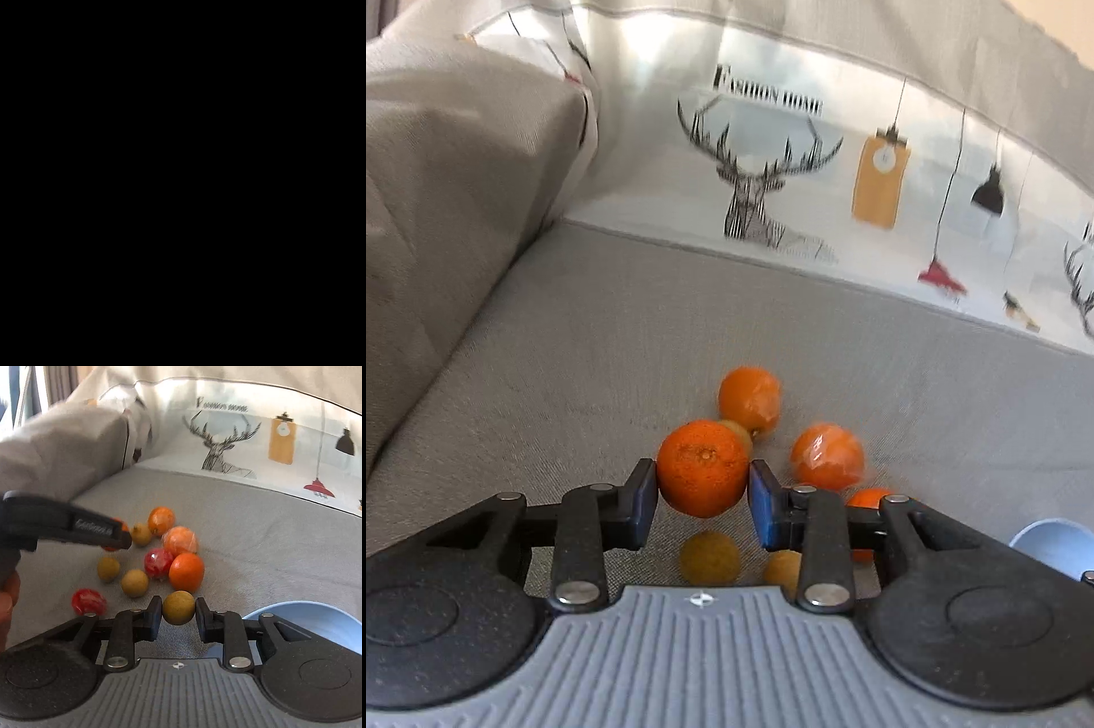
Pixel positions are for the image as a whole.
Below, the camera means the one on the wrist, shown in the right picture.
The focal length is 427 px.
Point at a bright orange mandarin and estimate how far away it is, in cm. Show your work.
Position in the image: (702, 469)
Endpoints: (704, 420), (704, 518)
Span in pixels = 518 - 420 = 98 px
Real span: about 3.5 cm
Distance = focal length * real span / span in pixels = 427 * 3.5 / 98 = 15.2 cm
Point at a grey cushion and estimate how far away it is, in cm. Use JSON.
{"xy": [375, 243], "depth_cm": 11.9}
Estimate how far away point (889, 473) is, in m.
0.239
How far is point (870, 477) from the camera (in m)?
0.234
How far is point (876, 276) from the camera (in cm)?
42.3
